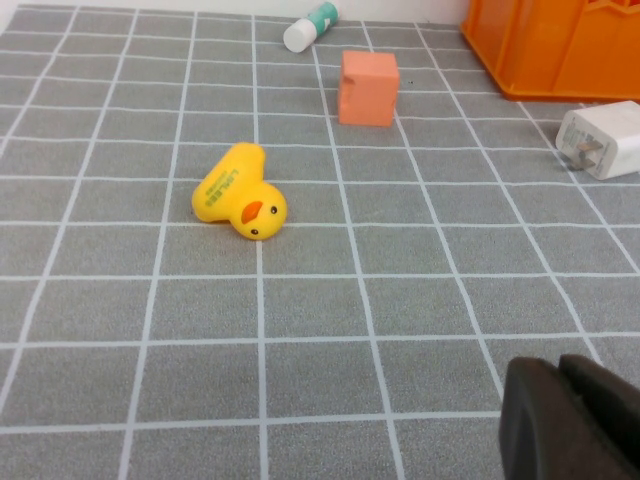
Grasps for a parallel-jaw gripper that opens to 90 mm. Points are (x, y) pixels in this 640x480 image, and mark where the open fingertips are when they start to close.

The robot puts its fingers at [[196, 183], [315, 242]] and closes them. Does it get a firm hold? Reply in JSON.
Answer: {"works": true}

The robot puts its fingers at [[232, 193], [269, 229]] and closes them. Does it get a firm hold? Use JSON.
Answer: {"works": false, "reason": "too_narrow"}

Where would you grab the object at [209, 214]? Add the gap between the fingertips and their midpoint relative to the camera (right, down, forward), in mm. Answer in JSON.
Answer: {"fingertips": [[173, 213], [306, 214]], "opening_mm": 68, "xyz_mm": [-39, -18, 313]}

